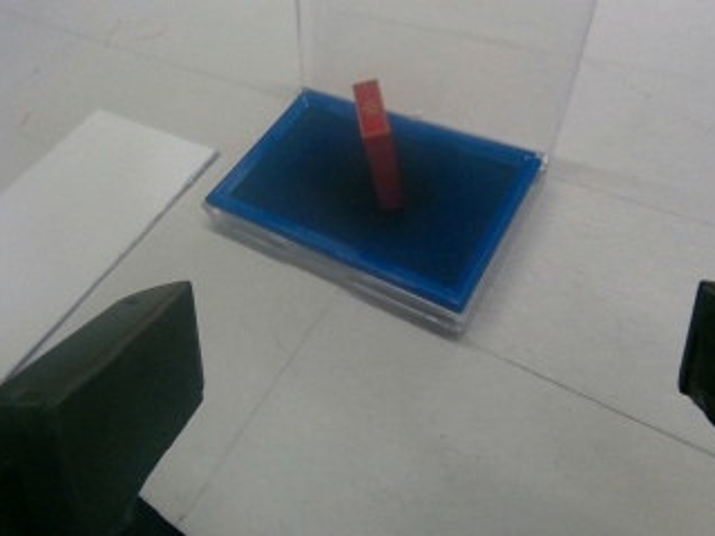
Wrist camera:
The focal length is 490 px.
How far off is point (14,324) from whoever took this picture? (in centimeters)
23.7 centimetres
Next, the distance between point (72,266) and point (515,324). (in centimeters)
21.3 centimetres
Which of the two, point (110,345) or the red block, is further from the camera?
the red block
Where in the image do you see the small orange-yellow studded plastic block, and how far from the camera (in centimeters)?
can't see any small orange-yellow studded plastic block
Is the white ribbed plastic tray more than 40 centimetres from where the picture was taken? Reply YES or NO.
not in the image
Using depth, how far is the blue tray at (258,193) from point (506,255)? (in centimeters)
11.6 centimetres
